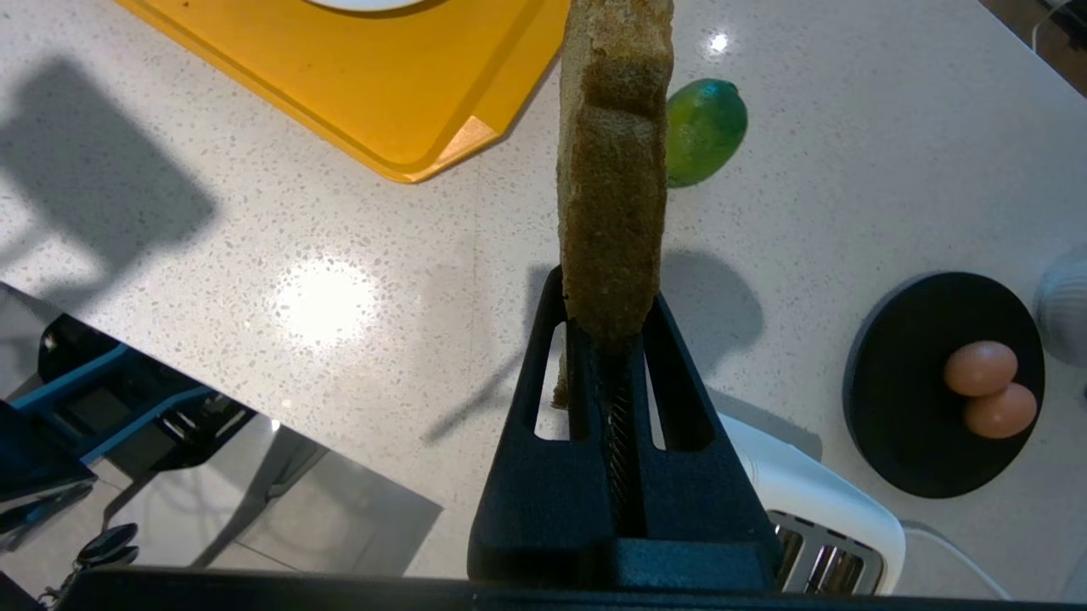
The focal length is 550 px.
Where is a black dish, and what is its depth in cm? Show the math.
Position in the image: (900, 383)
Edge pixels: (902, 490), (986, 278)
Apparent size = sqrt((986 - 902)**2 + (490 - 278)**2) = 228 px
Physical size ~ 20.3 cm
Depth = focal length * physical size / apparent size = 550 * 20.3 / 228 = 49.0 cm
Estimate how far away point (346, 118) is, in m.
0.39
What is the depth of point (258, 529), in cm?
109.4
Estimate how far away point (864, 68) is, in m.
0.47
